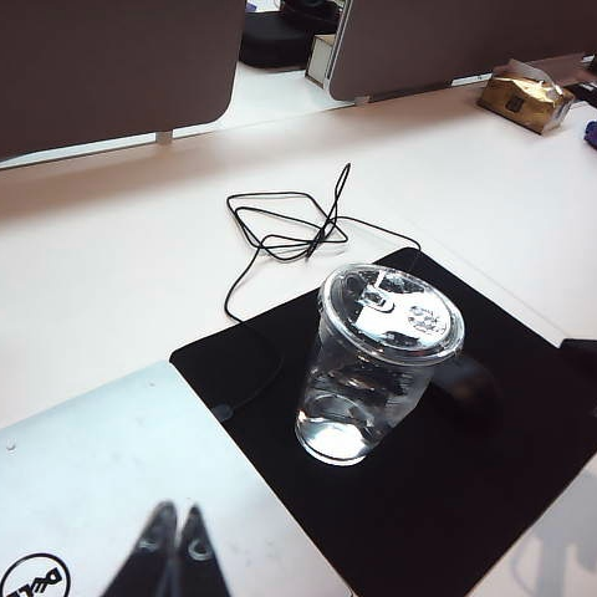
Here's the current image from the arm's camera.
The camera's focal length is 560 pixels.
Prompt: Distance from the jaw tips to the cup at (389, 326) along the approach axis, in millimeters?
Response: 240

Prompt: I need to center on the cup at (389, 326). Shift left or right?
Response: right

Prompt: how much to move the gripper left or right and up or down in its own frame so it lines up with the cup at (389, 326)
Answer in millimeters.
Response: 104 to the right, then 108 down

